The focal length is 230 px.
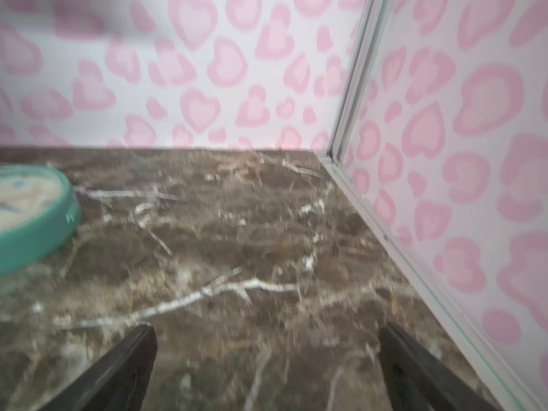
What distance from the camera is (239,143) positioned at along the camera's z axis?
19.22 inches

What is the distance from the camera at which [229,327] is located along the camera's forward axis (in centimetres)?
19.2

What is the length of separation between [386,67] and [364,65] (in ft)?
0.134

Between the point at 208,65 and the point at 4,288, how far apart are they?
382 mm

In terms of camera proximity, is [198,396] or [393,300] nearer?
[198,396]

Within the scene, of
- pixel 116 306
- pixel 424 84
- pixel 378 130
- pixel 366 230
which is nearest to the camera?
pixel 116 306

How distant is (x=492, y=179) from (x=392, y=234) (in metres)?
0.145

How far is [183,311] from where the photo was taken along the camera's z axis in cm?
19.6

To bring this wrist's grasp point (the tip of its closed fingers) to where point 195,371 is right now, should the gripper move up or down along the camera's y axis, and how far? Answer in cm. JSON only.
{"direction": "down", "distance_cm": 6.2}

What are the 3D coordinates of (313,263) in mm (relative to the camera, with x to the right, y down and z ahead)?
(43, 61, 258)

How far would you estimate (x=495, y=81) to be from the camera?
0.870ft

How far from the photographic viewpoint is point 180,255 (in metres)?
0.241

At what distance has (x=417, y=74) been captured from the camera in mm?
355

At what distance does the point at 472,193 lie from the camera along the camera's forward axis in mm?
290

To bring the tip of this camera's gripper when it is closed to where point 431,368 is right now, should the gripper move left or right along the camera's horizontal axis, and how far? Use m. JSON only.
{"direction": "right", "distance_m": 0.050}

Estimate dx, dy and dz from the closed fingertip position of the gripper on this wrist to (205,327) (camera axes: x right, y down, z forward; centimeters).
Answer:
(-5.4, 4.4, 9.4)

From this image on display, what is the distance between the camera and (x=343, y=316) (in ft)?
0.705

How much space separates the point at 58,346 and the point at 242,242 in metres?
0.171

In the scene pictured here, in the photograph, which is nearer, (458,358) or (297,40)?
(458,358)

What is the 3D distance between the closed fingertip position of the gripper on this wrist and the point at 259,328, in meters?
0.111

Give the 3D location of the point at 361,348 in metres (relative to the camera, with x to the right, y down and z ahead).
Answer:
(0.073, 0.112, 0.196)

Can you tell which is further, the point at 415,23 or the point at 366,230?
the point at 415,23

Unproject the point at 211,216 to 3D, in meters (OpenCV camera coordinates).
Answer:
(-0.081, 0.014, 0.294)

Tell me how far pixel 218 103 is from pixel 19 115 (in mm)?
335

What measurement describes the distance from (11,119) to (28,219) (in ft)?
1.026

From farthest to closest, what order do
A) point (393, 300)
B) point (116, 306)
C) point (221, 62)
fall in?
point (221, 62), point (393, 300), point (116, 306)

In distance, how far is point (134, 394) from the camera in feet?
0.264
